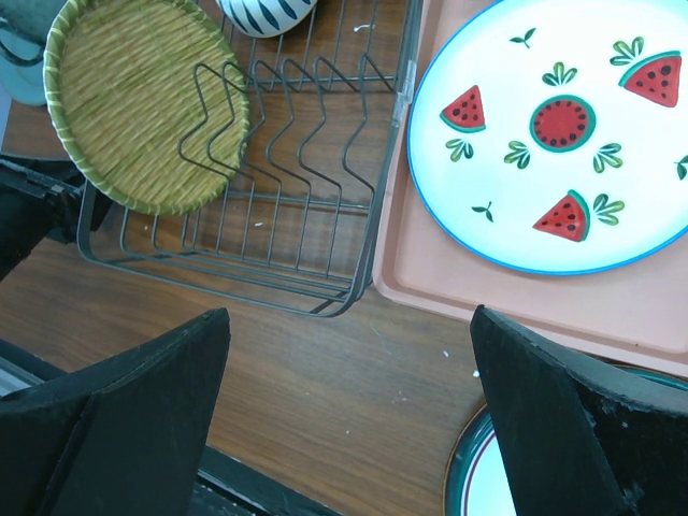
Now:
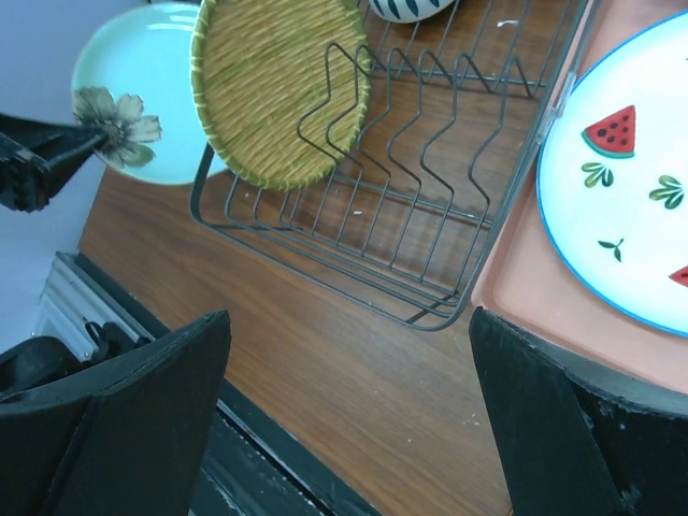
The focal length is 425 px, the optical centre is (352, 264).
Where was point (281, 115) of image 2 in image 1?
[161, 140]
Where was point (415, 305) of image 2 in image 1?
[324, 299]
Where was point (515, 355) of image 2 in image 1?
on the gripper
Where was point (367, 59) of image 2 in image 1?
[239, 76]
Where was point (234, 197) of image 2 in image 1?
[130, 230]
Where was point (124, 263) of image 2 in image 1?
[24, 325]
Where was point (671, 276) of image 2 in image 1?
[534, 226]
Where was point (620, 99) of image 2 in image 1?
[465, 80]
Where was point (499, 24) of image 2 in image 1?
[355, 29]
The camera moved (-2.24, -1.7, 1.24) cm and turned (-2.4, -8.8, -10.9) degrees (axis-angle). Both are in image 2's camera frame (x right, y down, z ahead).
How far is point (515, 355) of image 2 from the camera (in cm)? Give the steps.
Same point in image 1: it moves with the camera, so can't triangulate
Depth by eye ≈ 10.7 cm
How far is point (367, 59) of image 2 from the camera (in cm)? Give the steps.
Same point in image 1: (239, 76)
Lens distortion: small
Corrected for the turn = (239, 76) rotated by (2.4, 8.8, 10.9) degrees = (343, 47)
Disparity in x = 343 − 367 = -24 px
Pixels from centre = 343 − 352 = -9 px
Depth = (focal length × move right − pixels from centre × move ahead) / disparity = (425 × (-2.24) − (-9) × 1.24) / (-24) = (-952 − (-11.16)) / (-24) = -940.84 / (-24) = 39.2 cm
